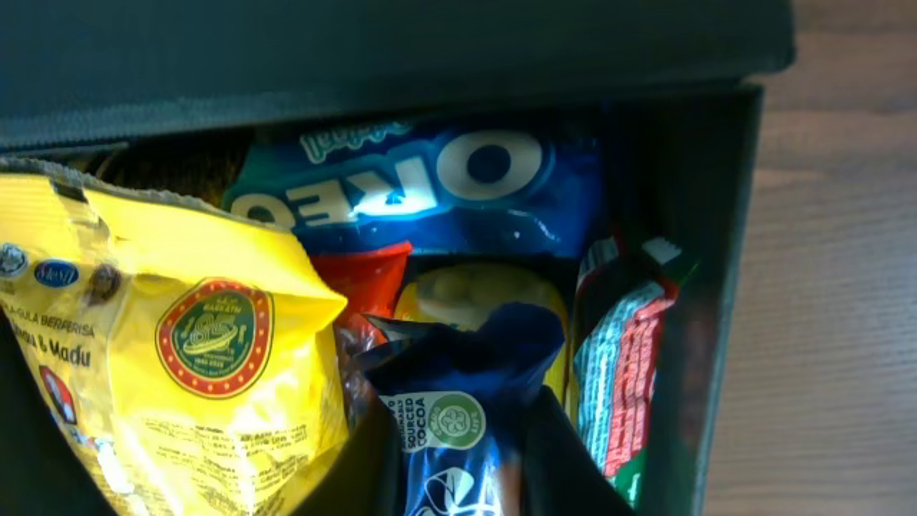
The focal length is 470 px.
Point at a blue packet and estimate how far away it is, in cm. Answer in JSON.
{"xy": [479, 185], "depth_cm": 13.1}
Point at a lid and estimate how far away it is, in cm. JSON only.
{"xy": [141, 66], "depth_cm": 8.7}
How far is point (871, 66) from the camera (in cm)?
15.3
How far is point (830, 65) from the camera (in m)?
0.153
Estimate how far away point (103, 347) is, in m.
0.112
